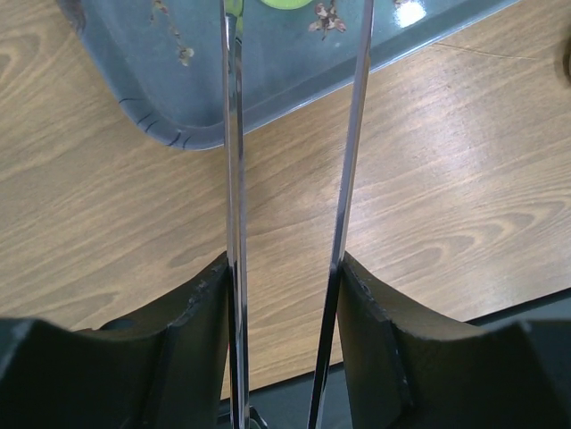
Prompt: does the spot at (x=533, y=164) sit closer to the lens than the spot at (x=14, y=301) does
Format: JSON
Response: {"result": true}

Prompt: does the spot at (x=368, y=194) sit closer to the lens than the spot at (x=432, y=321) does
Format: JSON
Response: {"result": false}

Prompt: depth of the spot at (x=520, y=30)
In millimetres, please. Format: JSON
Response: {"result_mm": 198}

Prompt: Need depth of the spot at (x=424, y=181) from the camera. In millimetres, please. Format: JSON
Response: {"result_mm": 231}

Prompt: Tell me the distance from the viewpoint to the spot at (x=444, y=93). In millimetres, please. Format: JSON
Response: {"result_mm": 211}

